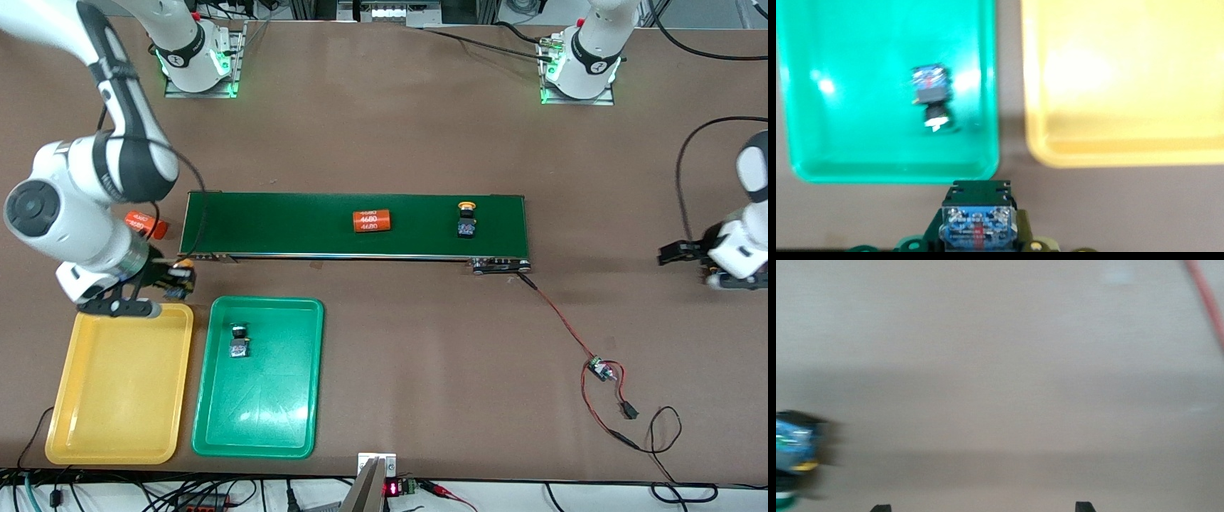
sideways offset the green-capped button @ (785,457) vs gripper
Report lengths in centimetres. No need to be exact. Digits only. Count right as positive.
Answer:
-17
Please report the distance between the lens and the green-capped button @ (785,457). Report lengths in centimetres. No need to be exact. Digits only.
Answer:
25
